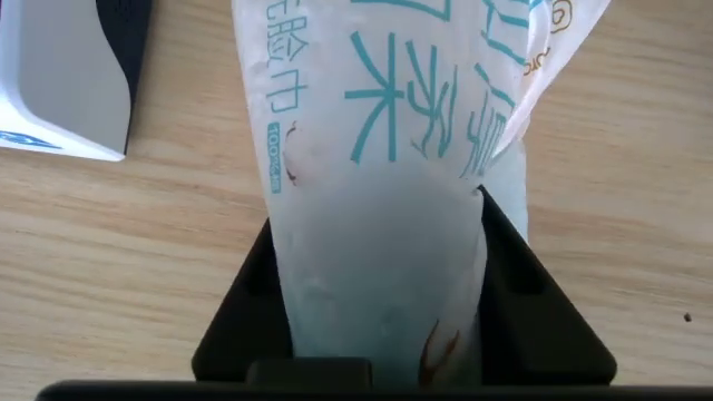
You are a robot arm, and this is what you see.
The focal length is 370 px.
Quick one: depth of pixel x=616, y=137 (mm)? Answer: 148 millimeters from the camera.
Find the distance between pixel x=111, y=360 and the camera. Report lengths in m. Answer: It's 0.14 meters away.
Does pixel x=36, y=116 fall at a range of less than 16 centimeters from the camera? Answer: Yes
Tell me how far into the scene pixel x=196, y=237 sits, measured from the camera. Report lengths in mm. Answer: Estimated at 137 millimeters.
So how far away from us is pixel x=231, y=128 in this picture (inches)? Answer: Depth: 5 inches.
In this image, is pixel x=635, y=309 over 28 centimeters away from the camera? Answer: No
